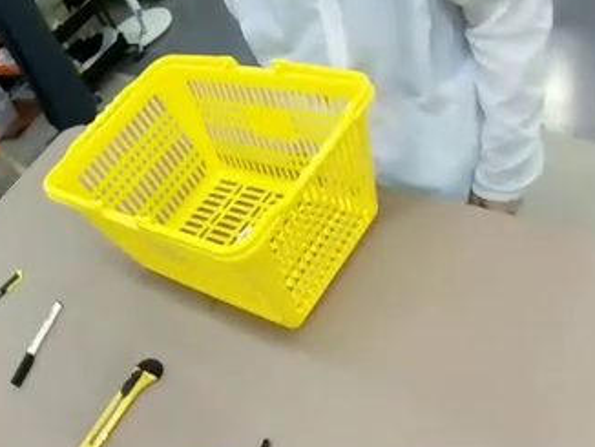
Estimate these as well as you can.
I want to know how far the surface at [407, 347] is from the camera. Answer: around 68.0 centimeters
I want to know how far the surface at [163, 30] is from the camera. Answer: around 340.7 centimeters
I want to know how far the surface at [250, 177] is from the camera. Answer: around 92.9 centimeters
